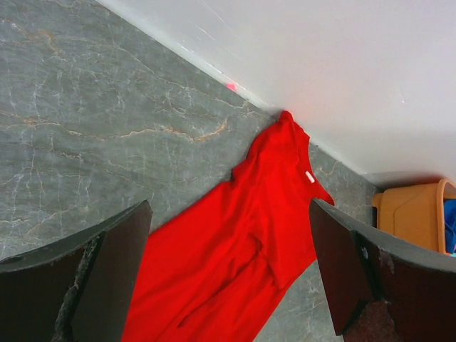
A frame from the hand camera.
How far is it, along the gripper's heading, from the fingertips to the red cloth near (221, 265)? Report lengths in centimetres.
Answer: 7.4
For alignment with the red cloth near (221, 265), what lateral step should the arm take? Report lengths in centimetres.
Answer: 1.4 to the left
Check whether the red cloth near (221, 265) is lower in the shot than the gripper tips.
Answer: yes
